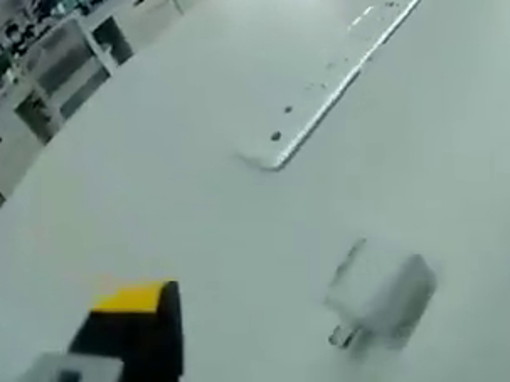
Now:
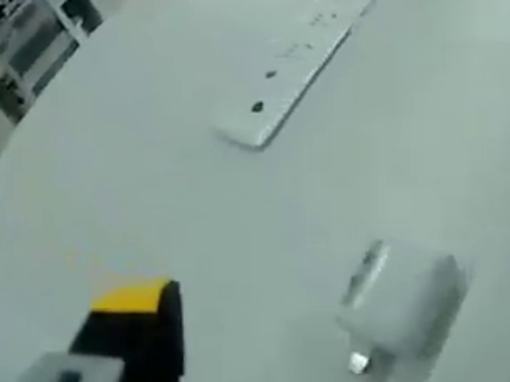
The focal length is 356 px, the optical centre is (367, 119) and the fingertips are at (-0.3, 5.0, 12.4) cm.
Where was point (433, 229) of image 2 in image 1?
[426, 236]
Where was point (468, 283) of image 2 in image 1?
[439, 277]
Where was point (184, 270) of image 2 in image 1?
[190, 276]
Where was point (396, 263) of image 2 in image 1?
[373, 256]
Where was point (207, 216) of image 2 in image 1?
[225, 225]
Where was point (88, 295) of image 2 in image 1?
[92, 297]
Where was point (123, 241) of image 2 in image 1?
[142, 249]
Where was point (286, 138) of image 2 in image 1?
[299, 162]
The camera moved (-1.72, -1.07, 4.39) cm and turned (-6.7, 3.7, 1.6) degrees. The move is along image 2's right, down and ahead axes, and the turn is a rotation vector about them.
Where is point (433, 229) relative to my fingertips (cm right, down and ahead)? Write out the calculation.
In image 1: (426, 236)
Lens distortion: small
Corrected for the turn = (426, 236) rotated by (6.7, -3.7, -1.6) degrees = (404, 189)
Shift in y = 189 − 229 = -40 px
Pixels from centre = 189 − 119 = 70 px
Depth = (focal length × move down − pixels from centre × move ahead) / shift = (356 × (-1.07) − 70 × 4.39) / (-40) = (-380.92 − 307.3) / (-40) = -688.22 / (-40) = 17.2 cm
Right of the camera ≈ 3.3 cm
Down from the camera ≈ 5.6 cm
From the fingertips = (right, down, depth) − fingertips = (3.3, 5.6, 17.2) − (-0.3, 5.0, 12.4) = (3.6, 0.6, 4.8) cm
If I closed now, would that point be between the fingertips? no
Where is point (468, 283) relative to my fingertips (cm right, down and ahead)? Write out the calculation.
In image 1: (439, 277)
Lens distortion: noticeable, but triangulation still works here
Corrected for the turn = (439, 277) rotated by (6.7, -3.7, -1.6) degrees = (416, 226)
Shift in y = 226 − 283 = -57 px
Pixels from centre = 226 − 119 = 107 px
Depth = (focal length × move down − pixels from centre × move ahead) / shift = (356 × (-1.07) − 107 × 4.39) / (-57) = (-380.92 − 469.73) / (-57) = -850.65 / (-57) = 14.9 cm
Right of the camera ≈ 4.7 cm
Down from the camera ≈ 7.7 cm
From the fingertips = (right, down, depth) − fingertips = (4.7, 7.7, 14.9) − (-0.3, 5.0, 12.4) = (5.0, 2.7, 2.5) cm
If I closed now, would that point be between the fingertips? no
